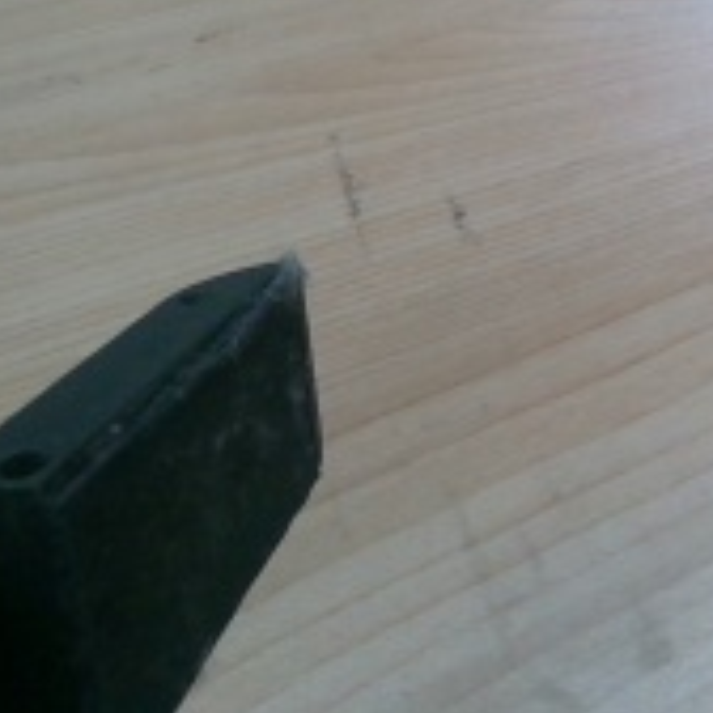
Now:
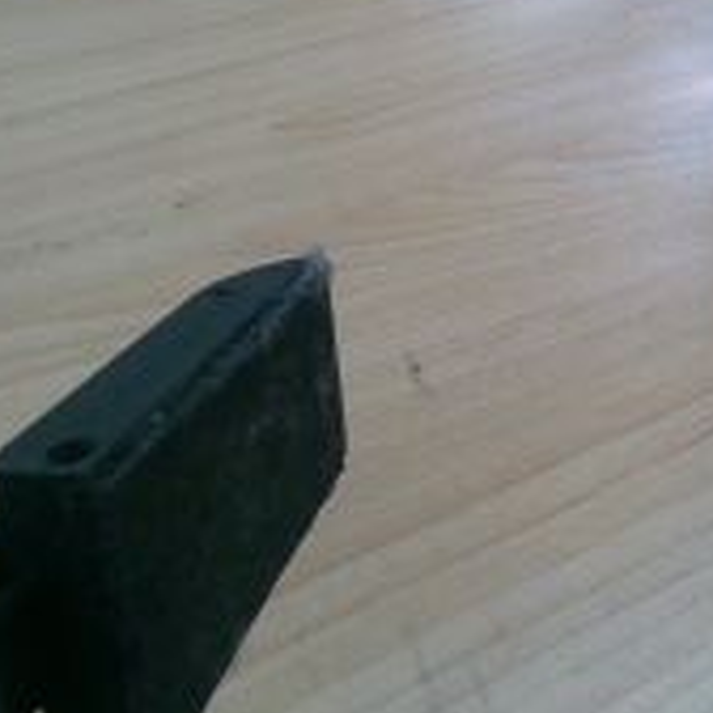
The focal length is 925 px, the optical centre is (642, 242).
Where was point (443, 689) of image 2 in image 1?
[490, 556]
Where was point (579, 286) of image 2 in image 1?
[641, 131]
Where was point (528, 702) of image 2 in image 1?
[586, 573]
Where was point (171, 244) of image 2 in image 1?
[192, 79]
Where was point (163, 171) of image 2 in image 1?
[183, 4]
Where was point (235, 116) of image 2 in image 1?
out of view
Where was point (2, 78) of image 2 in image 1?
out of view
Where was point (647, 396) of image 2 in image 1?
out of view
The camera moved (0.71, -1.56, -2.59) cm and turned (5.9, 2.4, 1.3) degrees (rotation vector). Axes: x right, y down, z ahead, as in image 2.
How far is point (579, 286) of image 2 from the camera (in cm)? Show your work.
In image 1: (641, 131)
Lens distortion: small
Corrected for the turn = (641, 131) rotated by (-5.9, -2.4, -1.3) degrees = (601, 227)
Parallax in y = 227 - 286 = -59 px
Pixels from centre = 227 - 242 = -15 px
Depth = (focal length * move down - pixels from centre * move ahead) / parallax = (925 * (-1.56) - (-15) * (-2.59)) / (-59) = (-1443 - 38.85) / (-59) = -1481.85 / (-59) = 25.1 cm
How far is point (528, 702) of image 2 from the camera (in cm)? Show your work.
In image 1: (586, 573)
Lens distortion: small
Corrected for the turn = (586, 573) rotated by (-5.9, -2.4, -1.3) degrees = (553, 688)
Parallax in x = 553 - 528 = 25 px
Pixels from centre = 553 - 642 = -89 px
Depth = (focal length * move right - pixels from centre * move ahead) / parallax = (925 * 0.71 - (-89) * (-2.59)) / 25 = (656.75 - 230.51) / 25 = 426.24 / 25 = 17.0 cm
